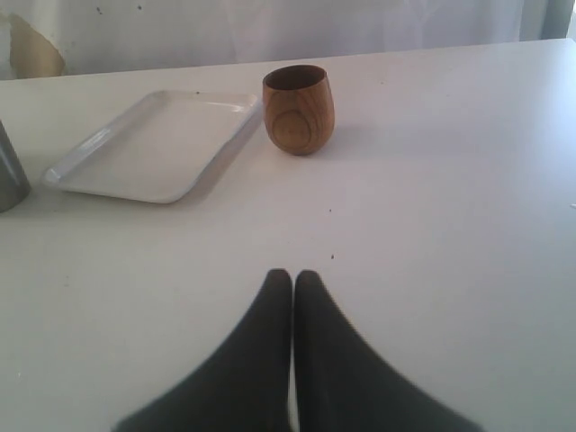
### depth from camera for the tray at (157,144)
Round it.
The depth of the tray at (157,144) is 55 cm.

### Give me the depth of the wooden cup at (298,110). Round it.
Measured from the camera, the wooden cup at (298,110) is 44 cm away.

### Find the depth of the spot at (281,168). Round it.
The distance between the lens and the spot at (281,168) is 46 cm.

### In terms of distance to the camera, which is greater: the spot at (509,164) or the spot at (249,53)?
Looking at the spot at (509,164) and the spot at (249,53), the one further back is the spot at (249,53).

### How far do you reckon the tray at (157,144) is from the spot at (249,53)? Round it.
The estimated distance from the spot at (249,53) to the tray at (157,144) is 31 cm.

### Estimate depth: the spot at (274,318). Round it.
The camera's distance to the spot at (274,318) comes out to 9 cm.

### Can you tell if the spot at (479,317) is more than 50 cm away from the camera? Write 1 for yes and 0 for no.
0

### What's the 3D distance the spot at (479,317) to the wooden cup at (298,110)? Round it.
The wooden cup at (298,110) lies at a distance from the spot at (479,317) of about 25 cm.

